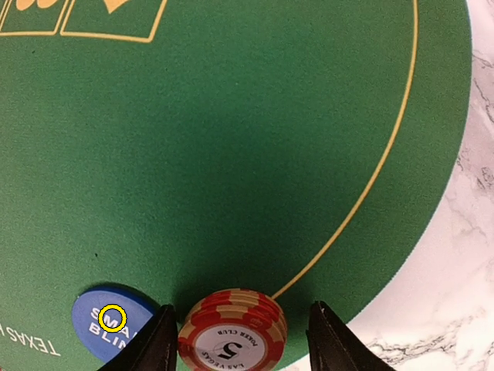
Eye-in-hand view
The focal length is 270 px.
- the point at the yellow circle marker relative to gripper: 55 mm left, 4 mm down, 2 mm back
